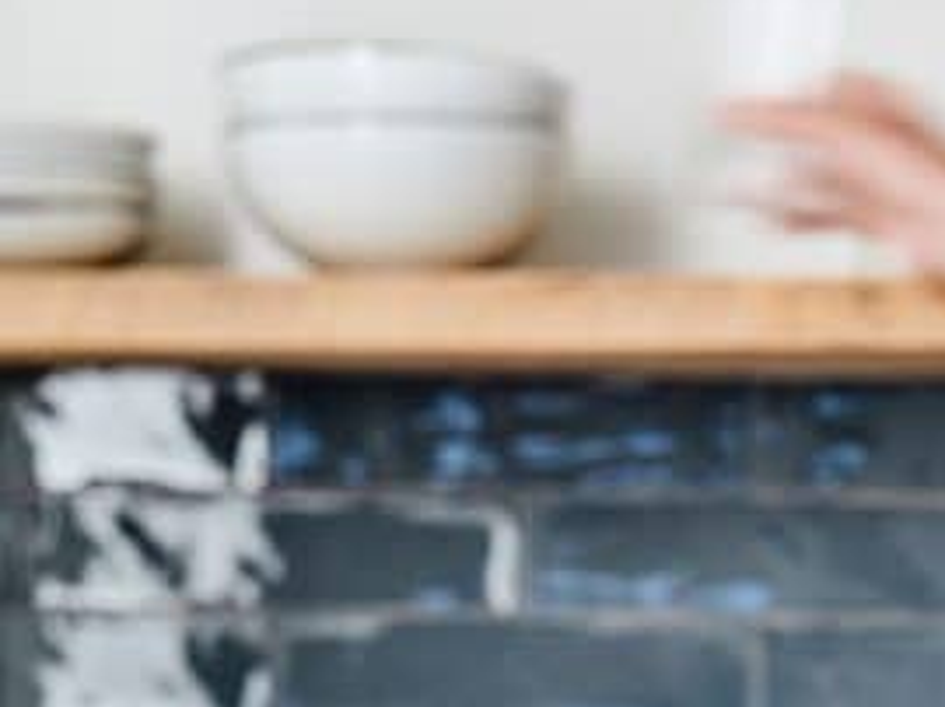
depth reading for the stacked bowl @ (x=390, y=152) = 2.75 metres
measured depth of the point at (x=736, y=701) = 3.00 metres
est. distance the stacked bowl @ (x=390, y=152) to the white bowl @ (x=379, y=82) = 0.04 metres
